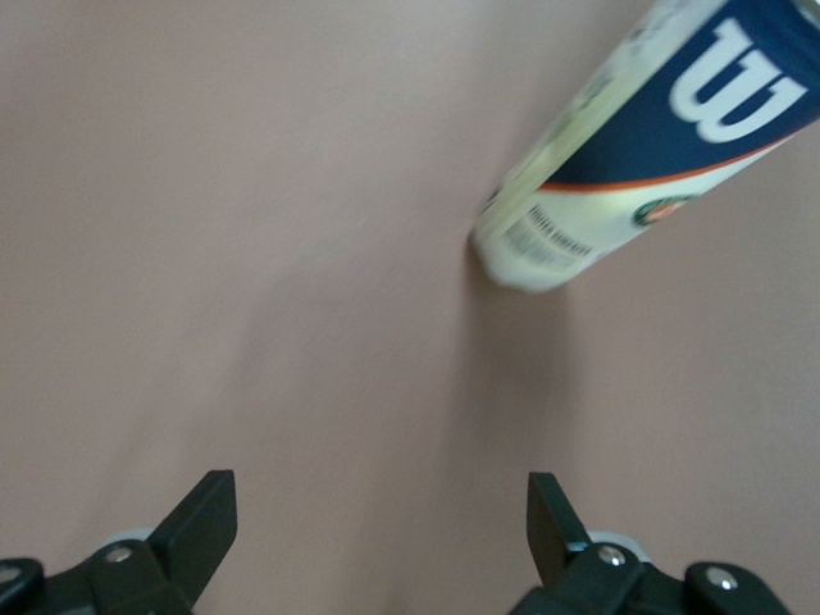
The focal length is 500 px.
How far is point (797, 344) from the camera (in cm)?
39.1
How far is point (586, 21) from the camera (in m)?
0.44
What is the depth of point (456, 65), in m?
0.37
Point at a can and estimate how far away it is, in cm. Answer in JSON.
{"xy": [710, 83], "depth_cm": 16.2}
